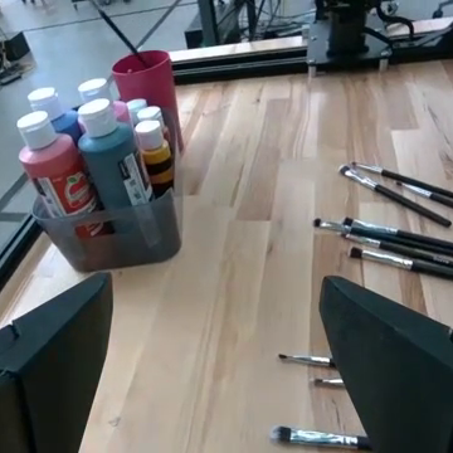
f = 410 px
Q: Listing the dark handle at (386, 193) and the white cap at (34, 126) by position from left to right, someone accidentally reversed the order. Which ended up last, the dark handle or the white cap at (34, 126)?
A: The white cap.
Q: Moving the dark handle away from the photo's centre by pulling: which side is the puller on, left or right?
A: Right.
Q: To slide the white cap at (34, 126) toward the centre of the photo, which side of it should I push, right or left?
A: Left.
